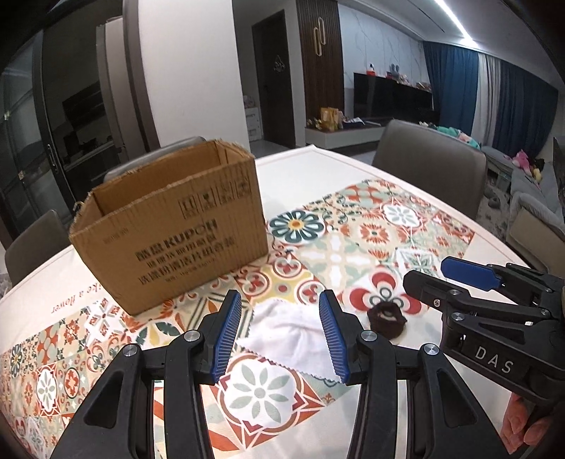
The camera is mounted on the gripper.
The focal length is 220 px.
please estimate depth for the white cloth seen at (293, 335)
222 millimeters.
please estimate depth for the open cardboard box seen at (172, 226)
214 millimeters.
please estimate depth for the point at (266, 279)
287 millimeters.
please estimate depth for the point at (255, 242)
293 millimeters.
please estimate depth for the point at (362, 218)
373 millimeters.
please estimate depth for the point at (372, 272)
280 millimeters.
How far from the point at (227, 65) is the open cardboard box seen at (172, 226)?
1349 millimeters.
